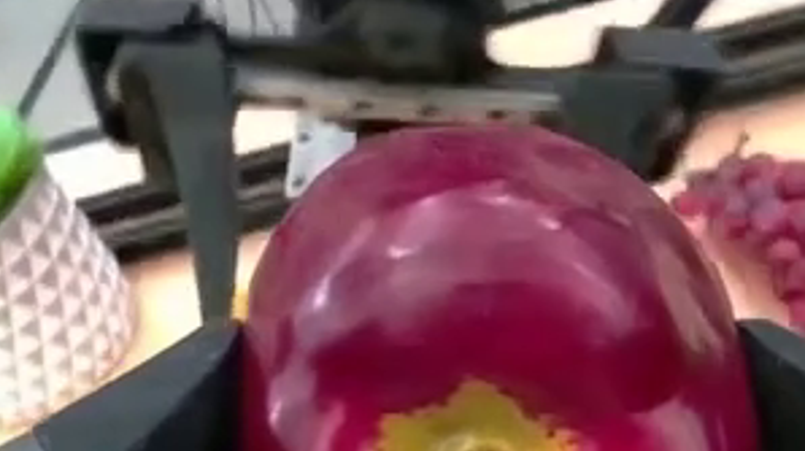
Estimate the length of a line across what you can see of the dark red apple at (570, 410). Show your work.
Real size ≈ 5.2 cm
Edges: (241, 410), (752, 410)
Apparent size = 752 - 241 = 511 px
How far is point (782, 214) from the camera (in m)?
0.426
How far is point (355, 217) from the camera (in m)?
0.091
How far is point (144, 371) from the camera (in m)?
0.089
